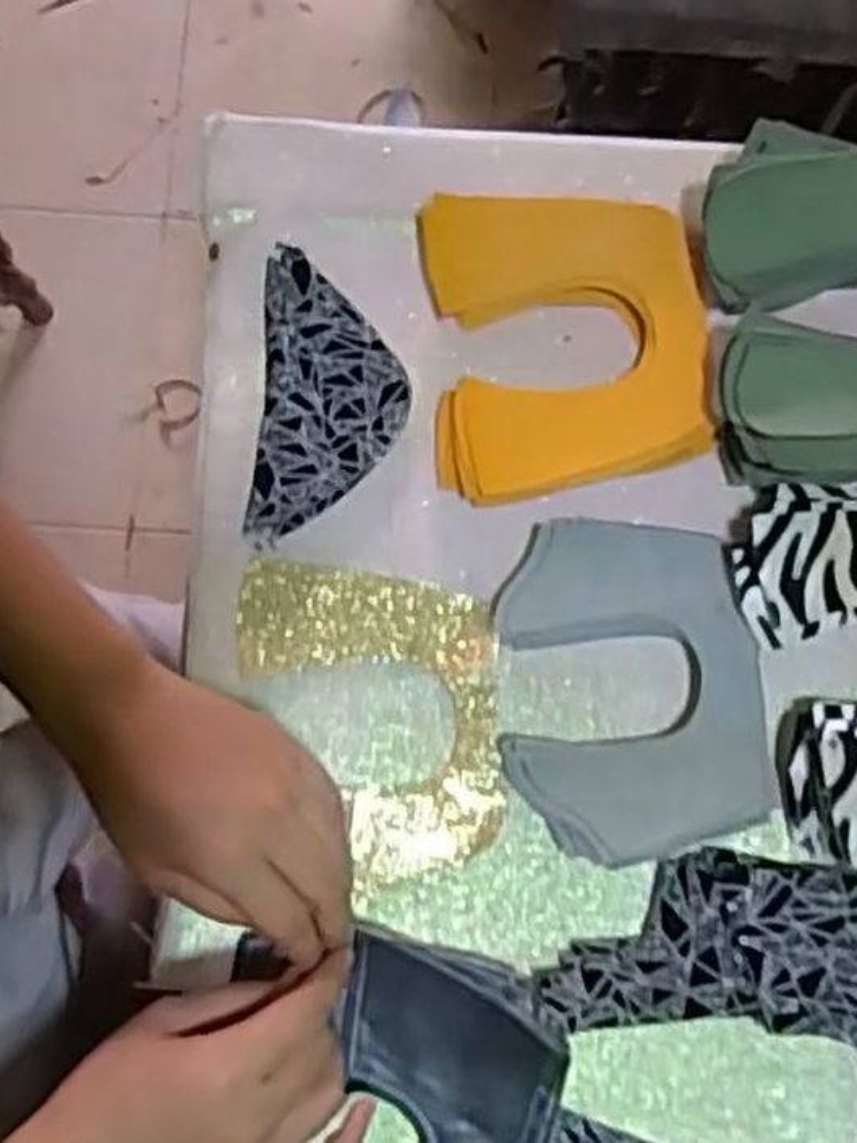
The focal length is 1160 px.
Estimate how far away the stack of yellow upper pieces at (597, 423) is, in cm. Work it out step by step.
Opposite edges: (545, 196), (545, 495)
Physical span ≈ 15.2 cm
Span in pixels = 495 − 196 = 299 px
Depth = focal length × physical span / span in pixels = 1160 × 15.2 / 299 = 59.0 cm
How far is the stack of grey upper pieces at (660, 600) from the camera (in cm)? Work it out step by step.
Opposite edges: (630, 524), (630, 864)
Physical span ≈ 16.0 cm
Span in pixels = 864 − 524 = 340 px
Depth = focal length × physical span / span in pixels = 1160 × 16.0 / 340 = 54.6 cm
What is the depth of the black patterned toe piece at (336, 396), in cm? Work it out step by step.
Opposite edges: (299, 247), (272, 546)
Physical span ≈ 15.1 cm
Span in pixels = √((299 − 272)² + (546 − 247)²) = 300 px
Depth = focal length × physical span / span in pixels = 1160 × 15.1 / 300 = 58.4 cm
